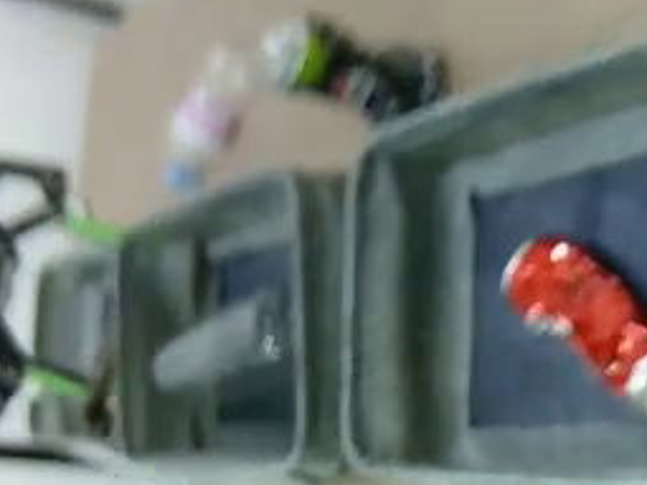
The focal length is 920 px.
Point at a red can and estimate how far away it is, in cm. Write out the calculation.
Pixel: (567, 295)
Edge pixels: (582, 356), (633, 296)
Size in pixels = sqrt((633 - 582)**2 + (356 - 296)**2) = 79 px
True size ~ 4.3 cm
Distance = focal length * true size / size in pixels = 920 * 4.3 / 79 = 50.1 cm
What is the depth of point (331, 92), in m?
0.639
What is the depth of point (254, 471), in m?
0.634
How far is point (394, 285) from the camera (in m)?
0.596
